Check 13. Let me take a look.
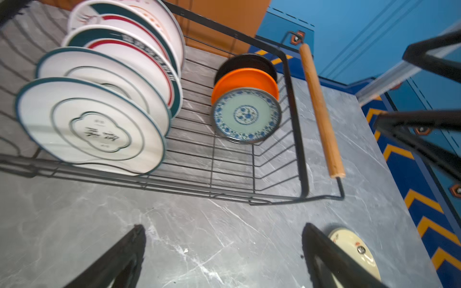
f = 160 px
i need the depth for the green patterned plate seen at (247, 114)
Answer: ~35.3 centimeters
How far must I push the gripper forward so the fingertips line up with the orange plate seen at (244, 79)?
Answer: ~28.6 centimeters
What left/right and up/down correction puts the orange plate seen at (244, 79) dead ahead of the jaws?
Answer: right: 4.5 centimeters and up: 4.5 centimeters
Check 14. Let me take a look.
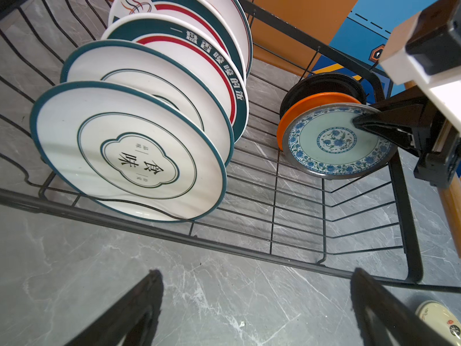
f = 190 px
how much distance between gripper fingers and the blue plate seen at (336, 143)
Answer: ~24.7 centimeters
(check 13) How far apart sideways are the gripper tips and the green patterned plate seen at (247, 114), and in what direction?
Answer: right: 5.3 centimeters
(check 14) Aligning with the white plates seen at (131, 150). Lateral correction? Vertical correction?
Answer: left: 12.8 centimeters and up: 1.5 centimeters
